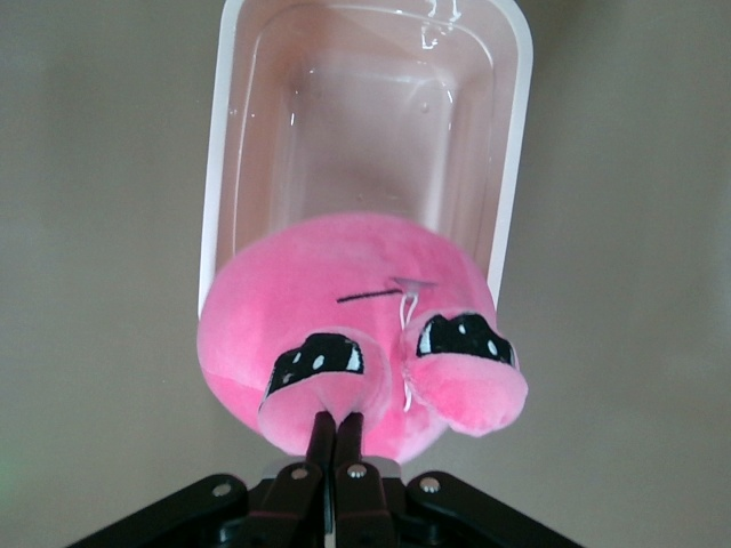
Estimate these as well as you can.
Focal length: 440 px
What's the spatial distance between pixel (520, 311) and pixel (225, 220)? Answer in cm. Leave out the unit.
33.3
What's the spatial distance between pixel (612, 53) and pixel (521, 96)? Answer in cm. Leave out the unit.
22.6
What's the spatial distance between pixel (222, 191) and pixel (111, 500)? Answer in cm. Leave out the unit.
41.9
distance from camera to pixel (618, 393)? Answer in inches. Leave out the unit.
20.4
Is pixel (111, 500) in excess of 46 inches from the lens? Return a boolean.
False
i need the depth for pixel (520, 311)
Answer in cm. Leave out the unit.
50.2
